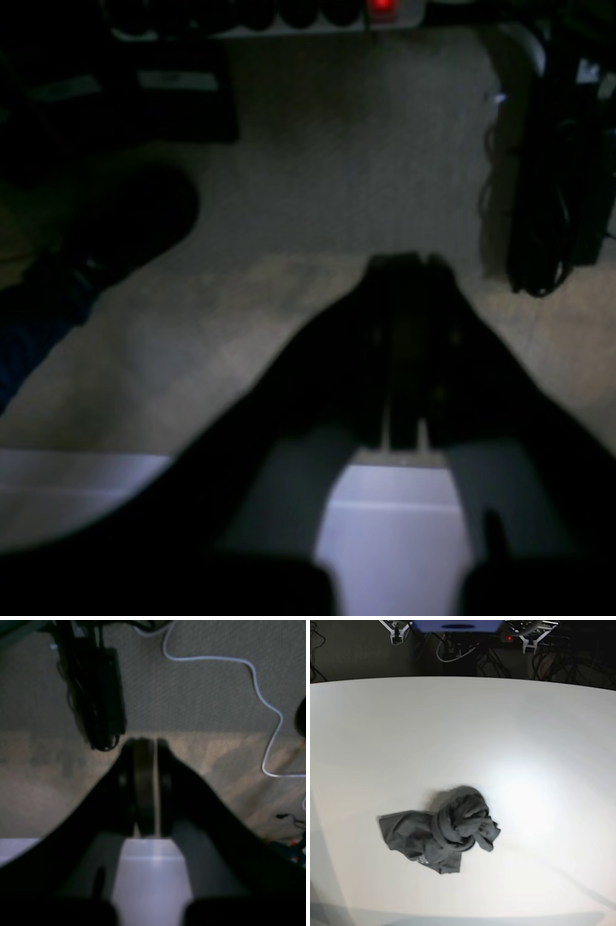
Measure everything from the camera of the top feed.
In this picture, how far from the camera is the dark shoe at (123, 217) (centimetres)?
~81.3 cm
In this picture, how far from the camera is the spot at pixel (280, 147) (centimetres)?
~74.0 cm
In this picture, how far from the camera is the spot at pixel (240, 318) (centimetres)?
~98.4 cm
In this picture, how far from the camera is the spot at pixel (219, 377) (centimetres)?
~111.3 cm
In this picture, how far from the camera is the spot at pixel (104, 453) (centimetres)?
~142.8 cm
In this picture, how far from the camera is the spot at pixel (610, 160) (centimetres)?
~55.8 cm
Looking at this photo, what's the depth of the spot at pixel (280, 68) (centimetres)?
~66.6 cm
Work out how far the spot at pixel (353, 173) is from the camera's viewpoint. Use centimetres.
~74.1 cm
